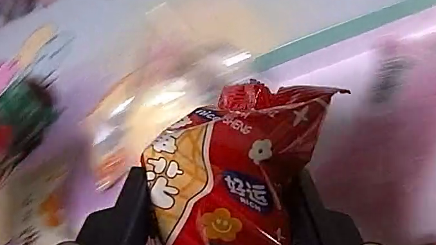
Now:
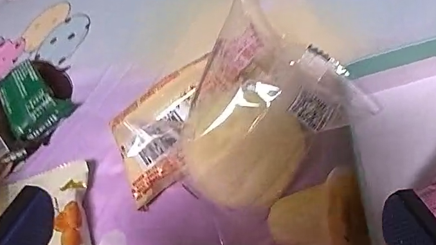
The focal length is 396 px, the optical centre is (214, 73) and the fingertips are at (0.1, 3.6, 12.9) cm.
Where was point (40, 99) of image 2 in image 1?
[30, 109]
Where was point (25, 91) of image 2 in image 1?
[19, 104]
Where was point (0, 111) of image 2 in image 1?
[0, 123]
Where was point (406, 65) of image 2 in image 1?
[319, 50]
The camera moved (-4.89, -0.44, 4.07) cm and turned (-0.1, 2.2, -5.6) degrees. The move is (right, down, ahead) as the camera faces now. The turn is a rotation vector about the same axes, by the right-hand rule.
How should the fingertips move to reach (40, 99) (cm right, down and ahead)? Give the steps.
Match in image 1: (30, 109)
Lens distortion: too large to triangulate
Estimated depth ≈ 27.9 cm
Right of the camera ≈ -13.2 cm
Down from the camera ≈ 1.9 cm
From the fingertips = (right, down, depth) - fingertips = (-13.2, 1.9, 27.9) - (0.1, 3.6, 12.9) = (-13.3, -1.7, 15.0) cm
Would the fingertips close on that exact spot? no
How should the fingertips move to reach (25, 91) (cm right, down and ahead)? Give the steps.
Match in image 1: (19, 104)
Lens distortion: too large to triangulate
Estimated depth ≈ 29.1 cm
Right of the camera ≈ -15.1 cm
Down from the camera ≈ 1.4 cm
From the fingertips = (right, down, depth) - fingertips = (-15.1, 1.4, 29.1) - (0.1, 3.6, 12.9) = (-15.2, -2.2, 16.2) cm
Would the fingertips close on that exact spot? no
